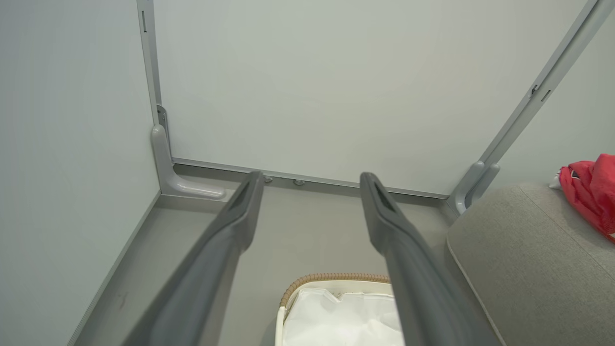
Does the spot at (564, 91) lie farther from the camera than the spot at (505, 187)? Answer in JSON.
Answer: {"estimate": true}
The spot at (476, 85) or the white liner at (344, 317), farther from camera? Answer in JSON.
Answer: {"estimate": "spot at (476, 85)"}
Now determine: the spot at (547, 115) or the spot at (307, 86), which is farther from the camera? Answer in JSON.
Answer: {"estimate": "spot at (547, 115)"}
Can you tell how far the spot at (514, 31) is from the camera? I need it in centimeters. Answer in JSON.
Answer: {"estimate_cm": 54.2}
